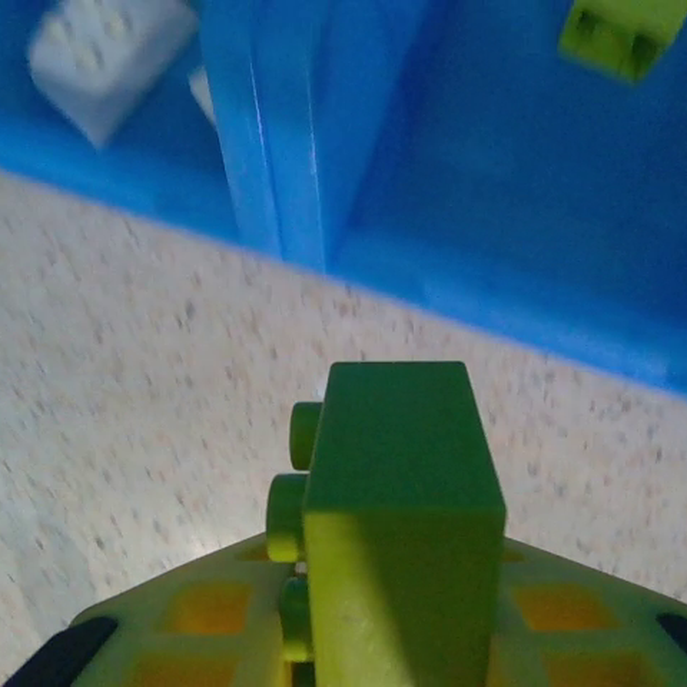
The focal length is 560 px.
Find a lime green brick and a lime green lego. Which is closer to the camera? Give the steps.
Lime green brick: at (404, 504), depth ≈ 6.1 cm
Lime green lego: at (620, 36), depth ≈ 17.9 cm
Comparison: 6.1 < 17.9
Closer to the camera: lime green brick
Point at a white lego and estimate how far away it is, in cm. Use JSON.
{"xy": [98, 53], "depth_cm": 19.7}
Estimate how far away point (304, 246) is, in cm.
14.7
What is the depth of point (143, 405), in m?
0.227
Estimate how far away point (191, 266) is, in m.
0.221
